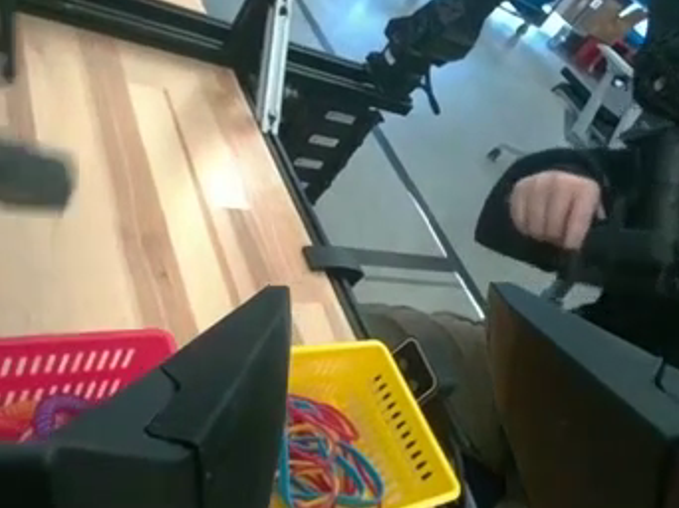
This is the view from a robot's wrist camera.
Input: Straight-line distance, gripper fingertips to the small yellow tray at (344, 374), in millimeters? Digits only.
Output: 356
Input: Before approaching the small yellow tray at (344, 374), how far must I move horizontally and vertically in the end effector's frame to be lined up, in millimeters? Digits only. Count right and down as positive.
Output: [-6, 212]
